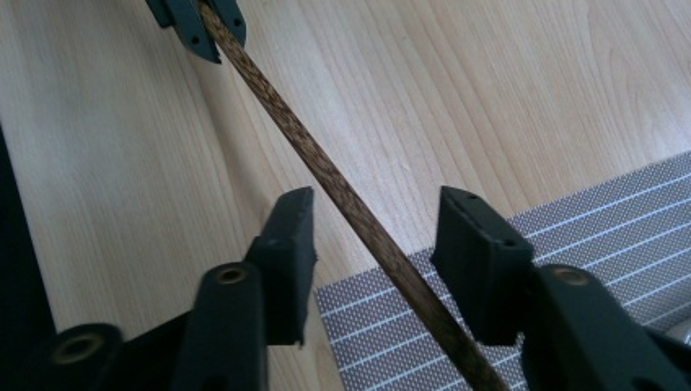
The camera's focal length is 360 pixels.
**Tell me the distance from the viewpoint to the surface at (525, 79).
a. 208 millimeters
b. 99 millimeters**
a

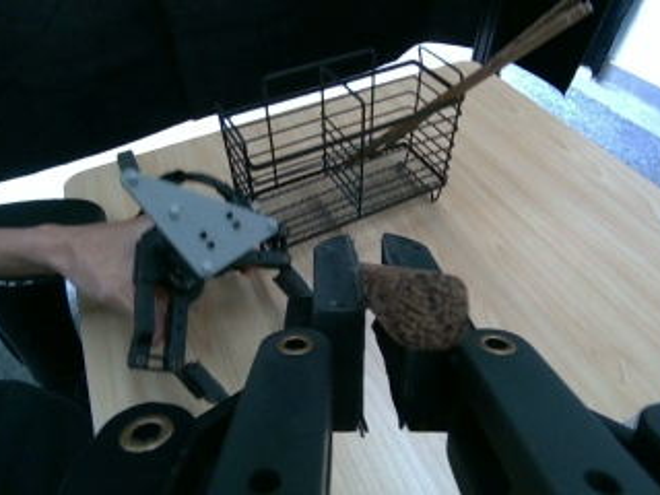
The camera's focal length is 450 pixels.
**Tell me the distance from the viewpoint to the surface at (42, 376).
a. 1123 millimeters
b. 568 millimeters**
b

